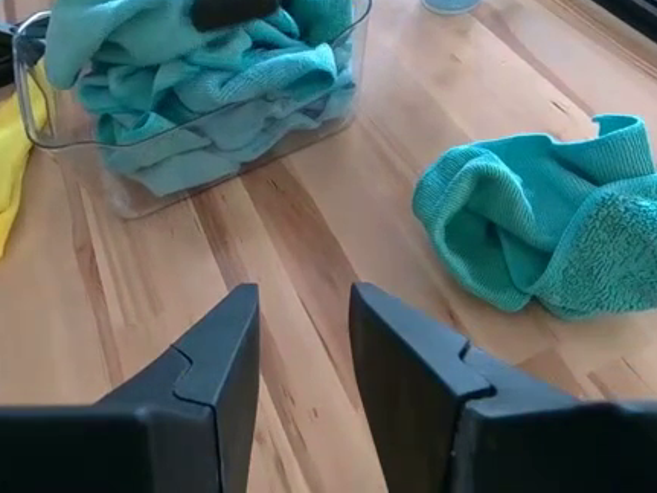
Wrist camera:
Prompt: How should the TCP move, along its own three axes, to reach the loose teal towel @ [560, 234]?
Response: right 0.160 metres, then down 0.052 metres, then forward 0.166 metres

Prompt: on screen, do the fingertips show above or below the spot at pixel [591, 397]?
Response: above

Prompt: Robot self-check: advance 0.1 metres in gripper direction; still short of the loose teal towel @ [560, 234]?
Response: yep

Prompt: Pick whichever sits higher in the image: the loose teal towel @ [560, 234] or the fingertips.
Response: the loose teal towel @ [560, 234]

